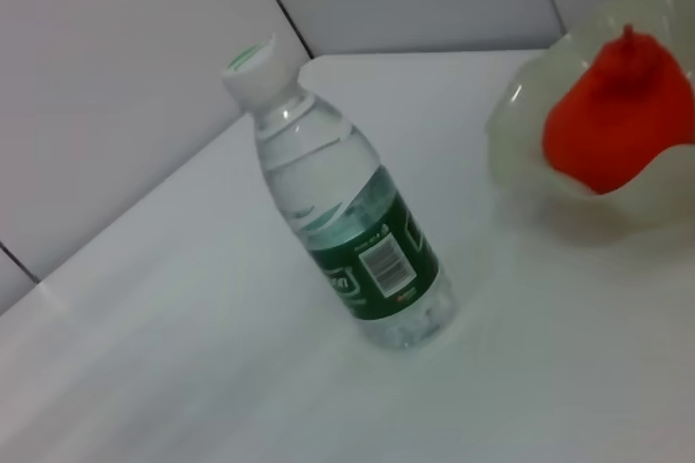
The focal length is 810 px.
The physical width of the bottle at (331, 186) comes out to 6 centimetres.
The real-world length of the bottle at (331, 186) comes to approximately 18 centimetres.
